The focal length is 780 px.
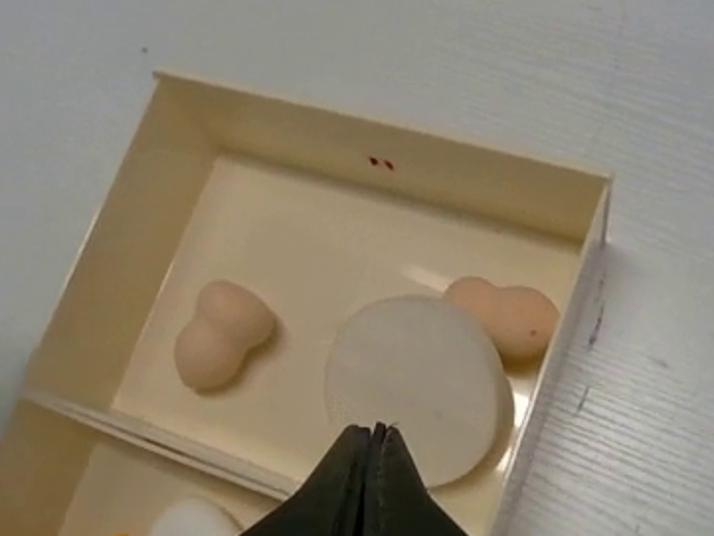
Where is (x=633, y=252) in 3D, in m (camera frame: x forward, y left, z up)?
(0.370, -0.134, 0.008)

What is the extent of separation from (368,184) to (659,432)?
191 mm

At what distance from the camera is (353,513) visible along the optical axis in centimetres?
9.8

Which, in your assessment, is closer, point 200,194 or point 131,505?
point 131,505

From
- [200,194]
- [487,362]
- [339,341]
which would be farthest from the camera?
[200,194]

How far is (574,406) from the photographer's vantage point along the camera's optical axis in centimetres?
35.4

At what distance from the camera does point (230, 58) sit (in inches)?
18.68

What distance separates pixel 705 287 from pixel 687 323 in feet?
0.06

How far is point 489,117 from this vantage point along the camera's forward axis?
0.41 m

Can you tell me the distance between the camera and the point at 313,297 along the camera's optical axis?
0.41 meters

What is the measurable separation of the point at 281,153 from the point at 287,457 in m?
0.16

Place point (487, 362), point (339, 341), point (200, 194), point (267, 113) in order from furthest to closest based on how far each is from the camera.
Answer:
point (200, 194) → point (267, 113) → point (339, 341) → point (487, 362)

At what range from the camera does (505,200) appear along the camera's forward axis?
0.37 metres

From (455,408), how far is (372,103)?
18.6 cm

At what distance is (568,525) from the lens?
0.34 m

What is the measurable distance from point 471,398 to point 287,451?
10.4cm

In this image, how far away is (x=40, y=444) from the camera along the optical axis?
0.37 meters

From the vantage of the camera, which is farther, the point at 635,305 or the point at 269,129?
the point at 269,129

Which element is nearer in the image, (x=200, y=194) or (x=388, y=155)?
(x=388, y=155)

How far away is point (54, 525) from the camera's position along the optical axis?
0.39 meters

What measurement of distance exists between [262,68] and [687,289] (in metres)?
0.27

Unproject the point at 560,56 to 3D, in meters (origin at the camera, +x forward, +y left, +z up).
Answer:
(0.416, -0.108, 0.111)

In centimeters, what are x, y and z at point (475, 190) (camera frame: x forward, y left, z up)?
(37.0, -5.7, 3.6)
